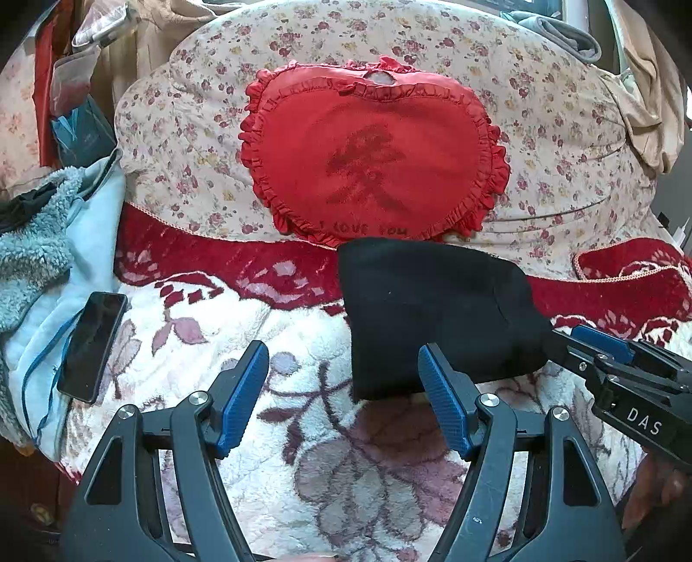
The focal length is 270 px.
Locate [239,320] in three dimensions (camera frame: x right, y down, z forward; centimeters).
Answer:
(-10.7, 3.9, 25.7)

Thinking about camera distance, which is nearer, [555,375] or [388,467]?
[388,467]

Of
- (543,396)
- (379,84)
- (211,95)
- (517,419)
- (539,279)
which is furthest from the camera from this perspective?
(211,95)

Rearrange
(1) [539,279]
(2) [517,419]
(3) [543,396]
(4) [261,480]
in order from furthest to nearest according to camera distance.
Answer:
(1) [539,279] > (3) [543,396] > (4) [261,480] > (2) [517,419]

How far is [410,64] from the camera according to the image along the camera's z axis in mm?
367

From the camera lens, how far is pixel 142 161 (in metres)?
0.481

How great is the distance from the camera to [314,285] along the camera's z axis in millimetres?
306

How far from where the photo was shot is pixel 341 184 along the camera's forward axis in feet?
1.153

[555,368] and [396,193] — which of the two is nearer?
[555,368]

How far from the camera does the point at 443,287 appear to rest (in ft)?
0.791

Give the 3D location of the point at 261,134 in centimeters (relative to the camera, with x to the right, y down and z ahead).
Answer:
(-12.2, -22.1, 33.9)

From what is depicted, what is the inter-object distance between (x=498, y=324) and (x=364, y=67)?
381mm

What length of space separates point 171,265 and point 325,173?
0.270m

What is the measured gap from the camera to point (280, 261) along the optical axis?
12.82 inches

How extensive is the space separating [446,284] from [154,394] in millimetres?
305

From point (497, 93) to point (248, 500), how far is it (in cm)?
71.4

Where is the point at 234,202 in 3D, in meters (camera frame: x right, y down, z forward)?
(-0.214, -0.158, 0.478)

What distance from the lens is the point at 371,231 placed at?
1.287 ft

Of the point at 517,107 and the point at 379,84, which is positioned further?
the point at 517,107

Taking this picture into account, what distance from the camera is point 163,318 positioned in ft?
0.862

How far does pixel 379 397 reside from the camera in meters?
0.196

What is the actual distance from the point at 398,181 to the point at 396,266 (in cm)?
16.2

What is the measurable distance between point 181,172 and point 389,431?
0.595 metres
